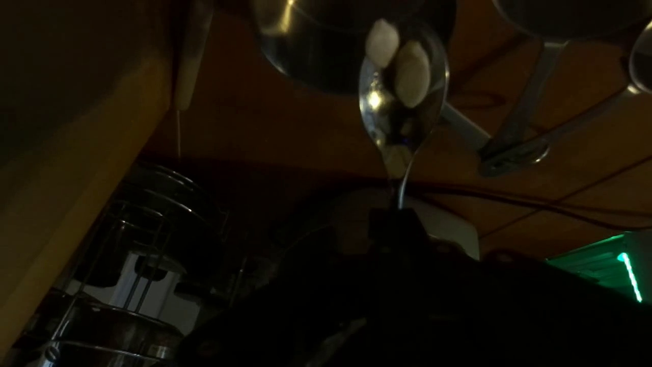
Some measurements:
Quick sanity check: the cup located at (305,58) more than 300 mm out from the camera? no
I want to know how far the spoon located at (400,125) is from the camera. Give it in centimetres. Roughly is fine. 15
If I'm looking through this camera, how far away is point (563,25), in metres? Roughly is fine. 0.15
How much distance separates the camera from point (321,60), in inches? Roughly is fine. 8
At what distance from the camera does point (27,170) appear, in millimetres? 143
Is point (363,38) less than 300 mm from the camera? yes
